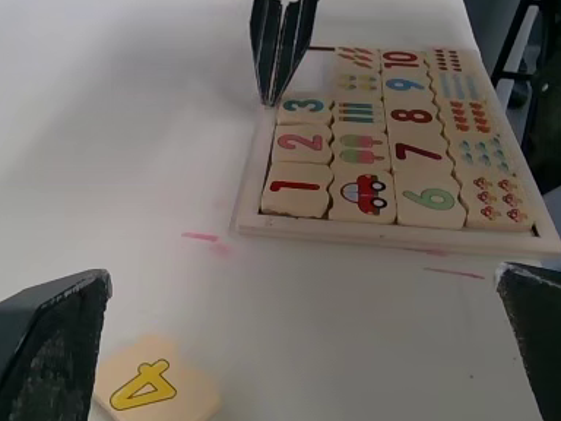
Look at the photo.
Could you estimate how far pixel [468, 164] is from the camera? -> 26.7 cm
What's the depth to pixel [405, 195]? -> 24.6 cm
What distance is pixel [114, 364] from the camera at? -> 17.6 cm
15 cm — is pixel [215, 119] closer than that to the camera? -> no
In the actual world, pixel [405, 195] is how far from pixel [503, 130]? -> 8.4 cm
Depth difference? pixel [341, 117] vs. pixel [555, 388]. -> 21.3 cm
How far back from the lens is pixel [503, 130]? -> 29.5 cm
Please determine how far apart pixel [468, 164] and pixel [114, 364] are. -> 17.9 cm
